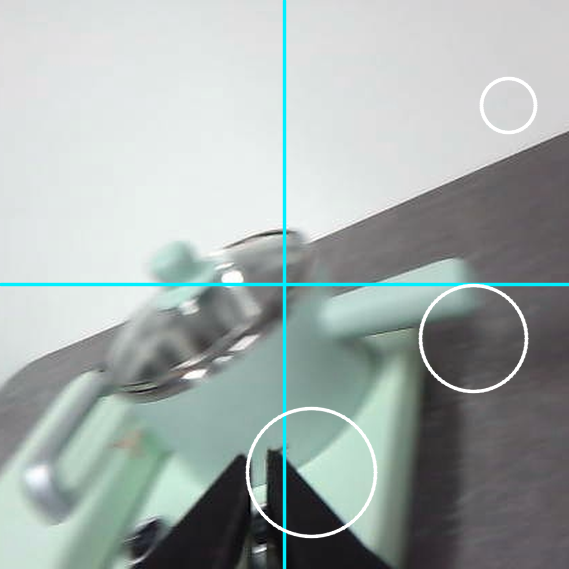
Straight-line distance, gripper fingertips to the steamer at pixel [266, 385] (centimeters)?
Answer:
21.3 cm
